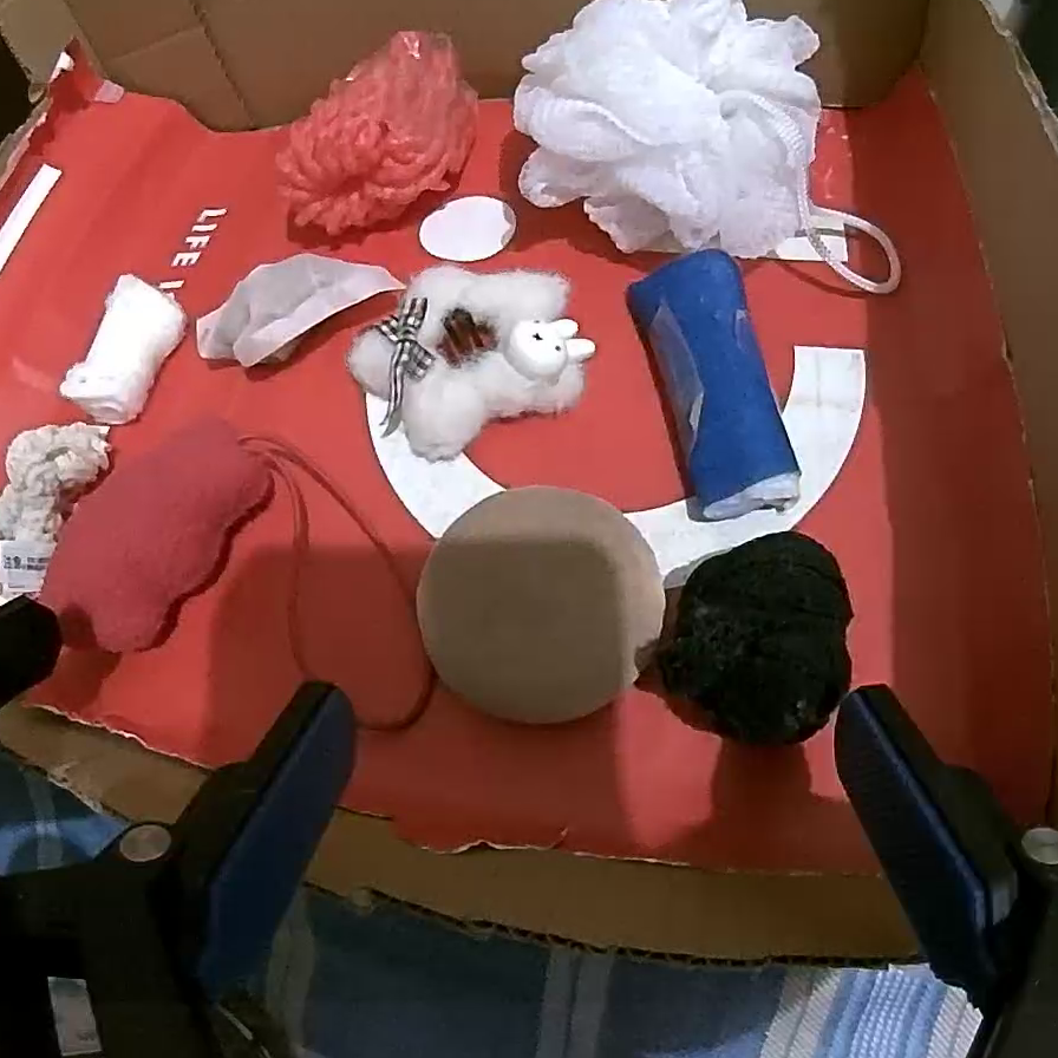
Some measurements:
### After rotating this photo by 180 degrees, is the blue roll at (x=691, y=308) to the left or right of the fluffy white bunny clip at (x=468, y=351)?
Left.

### Suppose a haze effect is added that grows stronger toward the bottom of the picture; which of the black pompom or the fluffy white bunny clip looks hazier?
The black pompom.

### Suppose the robot wants the blue roll to leave its view as fast as possible. Should it rotate the camera right or left?
Left.

### If the arm adds an item to the left end of the row formed by the black pompom and the fluffy white bunny clip, which one does it go next to, the fluffy white bunny clip or the black pompom?
The fluffy white bunny clip.

### After applying np.flipud to the image, which would appear lower, the black pompom or the fluffy white bunny clip?
The fluffy white bunny clip.

